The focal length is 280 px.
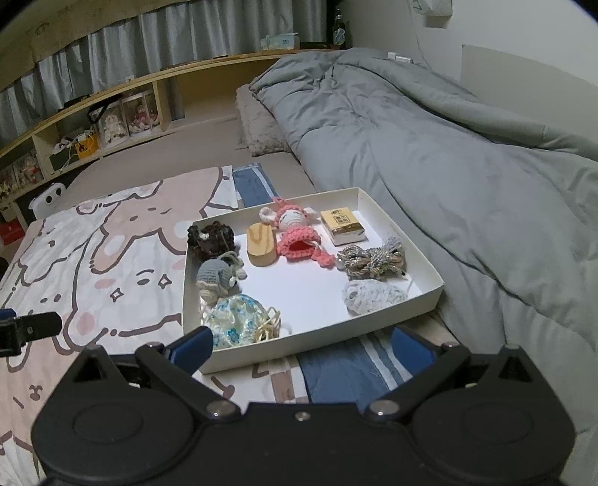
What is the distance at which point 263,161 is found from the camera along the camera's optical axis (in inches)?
31.94

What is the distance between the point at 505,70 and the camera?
0.512m

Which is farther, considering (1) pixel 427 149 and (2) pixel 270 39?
(2) pixel 270 39

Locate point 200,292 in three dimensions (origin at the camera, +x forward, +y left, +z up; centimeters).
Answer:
(36.1, 14.4, -4.5)

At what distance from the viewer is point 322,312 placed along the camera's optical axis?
0.357 metres

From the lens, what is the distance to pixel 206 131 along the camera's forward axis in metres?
1.029

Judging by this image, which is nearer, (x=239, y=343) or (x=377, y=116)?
(x=239, y=343)

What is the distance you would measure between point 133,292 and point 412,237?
0.458 metres

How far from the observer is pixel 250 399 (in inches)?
10.81

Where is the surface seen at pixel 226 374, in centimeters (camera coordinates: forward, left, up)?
(29.6, 9.3, -13.4)

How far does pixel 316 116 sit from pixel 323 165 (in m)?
0.206

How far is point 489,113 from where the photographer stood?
1.586 ft

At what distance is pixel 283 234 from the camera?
432 millimetres

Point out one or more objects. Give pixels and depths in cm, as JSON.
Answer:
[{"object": "gold box", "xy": [342, 224], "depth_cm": 45.5}, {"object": "grey crochet toy", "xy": [219, 279], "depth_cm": 35.9}, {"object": "wooden block", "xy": [261, 245], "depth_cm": 43.3}, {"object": "dark crochet toy", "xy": [210, 239], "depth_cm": 39.4}, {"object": "pink doll", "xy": [299, 233], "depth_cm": 40.9}, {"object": "floral pouch", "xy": [239, 325], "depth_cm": 32.1}]

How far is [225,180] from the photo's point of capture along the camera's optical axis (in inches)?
25.21

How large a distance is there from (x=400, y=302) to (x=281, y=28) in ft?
4.964

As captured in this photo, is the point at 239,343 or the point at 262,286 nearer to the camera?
the point at 239,343

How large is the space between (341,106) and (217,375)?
2.368 feet
